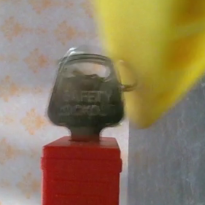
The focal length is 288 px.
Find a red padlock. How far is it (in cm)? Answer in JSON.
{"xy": [81, 202], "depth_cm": 6.9}
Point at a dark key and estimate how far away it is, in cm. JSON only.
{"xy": [85, 100], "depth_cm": 8.2}
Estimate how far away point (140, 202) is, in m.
0.54
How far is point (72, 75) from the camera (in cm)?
8.3
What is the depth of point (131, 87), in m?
0.09
